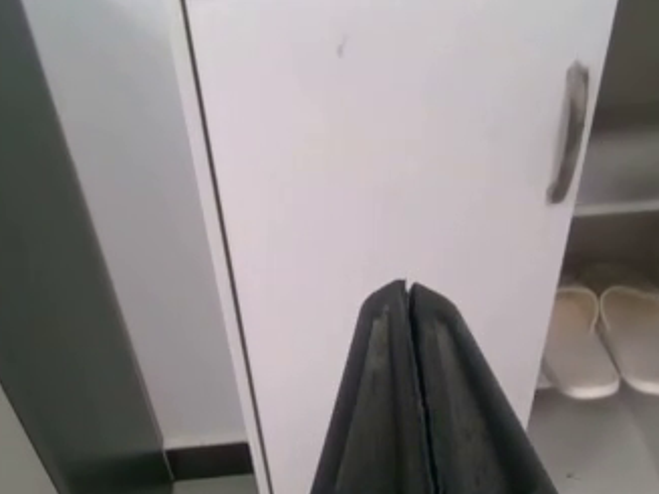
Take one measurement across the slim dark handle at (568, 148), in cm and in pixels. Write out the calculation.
Physical size ≈ 8.8 cm
Edge pixels: (560, 202), (582, 62)
Size in pixels = √((582 − 560)² + (202 − 62)²) = 142 px
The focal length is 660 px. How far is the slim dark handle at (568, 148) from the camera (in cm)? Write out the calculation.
Depth = focal length × physical size ÷ size in pixels = 660 × 8.8 ÷ 142 = 40.9 cm
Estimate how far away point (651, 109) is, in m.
0.669
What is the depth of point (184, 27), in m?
0.349
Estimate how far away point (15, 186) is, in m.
0.530
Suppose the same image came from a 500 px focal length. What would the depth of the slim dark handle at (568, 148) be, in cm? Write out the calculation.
Depth = focal length × physical size ÷ size in pixels = 500 × 8.8 ÷ 142 = 31.0 cm
